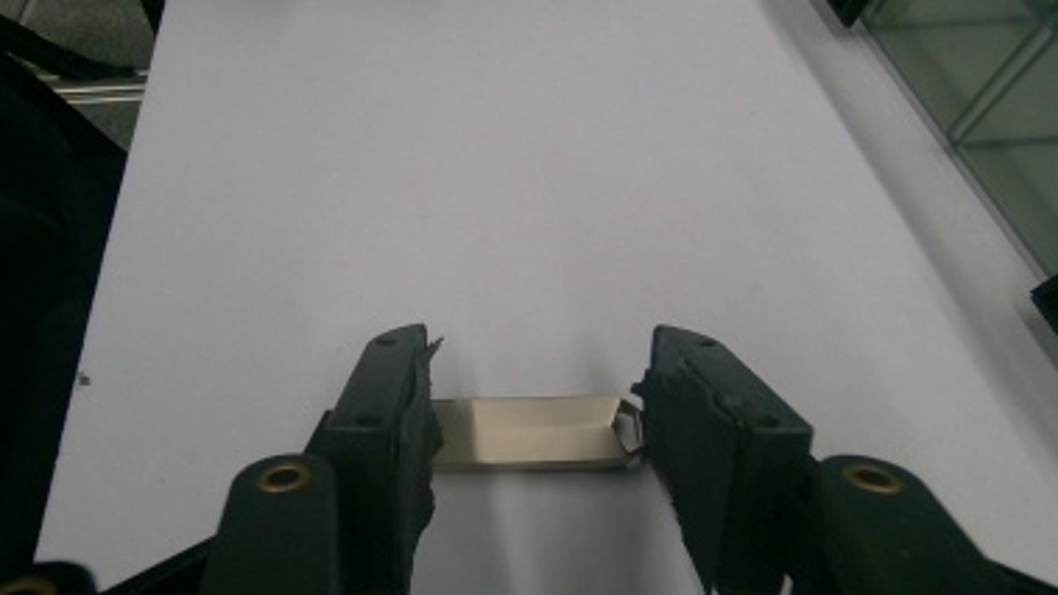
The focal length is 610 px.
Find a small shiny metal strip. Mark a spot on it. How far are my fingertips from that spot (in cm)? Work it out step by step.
Where the fingertips would meet: pixel (535, 370), depth ≈ 11.2 cm
Small shiny metal strip: pixel (531, 431), depth ≈ 9.2 cm
Ahead = object depth − fingertip depth = 9.2 − 11.2 = -2.0 cm
Right of the fingertips ≈ -0.2 cm
Down from the fingertips ≈ 0.8 cm
Straight-line distance = √(ahead² + right² + down²) = √((-2.0)² + (-0.2)² + 0.8²) = 2.2 cm
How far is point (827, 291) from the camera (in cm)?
12.9
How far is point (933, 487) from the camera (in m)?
0.107
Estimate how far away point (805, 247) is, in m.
0.135
